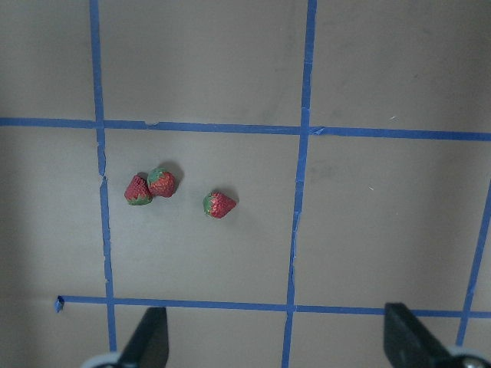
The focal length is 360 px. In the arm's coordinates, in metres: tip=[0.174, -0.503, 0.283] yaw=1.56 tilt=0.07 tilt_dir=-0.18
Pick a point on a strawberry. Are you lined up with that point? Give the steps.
Strawberry: at (217, 205)
Going straight down, the gripper lands at: (261, 191)
Gap right in the picture ≈ -0.052 m
Gap up in the picture ≈ -0.010 m
Picture right, in the arm's axes = (cos(yaw), sin(yaw)) = (cos(1.56), sin(1.56)) = (0.011, 1.000)
Picture up, in the arm's axes = (-sin(yaw), cos(yaw)) = (-1.000, 0.011)
Move = gap right × picture right + gap up × picture up = -0.052 × (0.011, 1.000) + (-0.010) × (-1.000, 0.011) = (0.009, -0.052) m
Target = tip + move = (0.174, -0.503) + (0.009, -0.052) = (0.183, -0.555) m
Length of the move = √(0.009² + (-0.052)²) = 0.053 m
Lined up (within 0.02 m)? 0.053 ≥ 0.02, so no
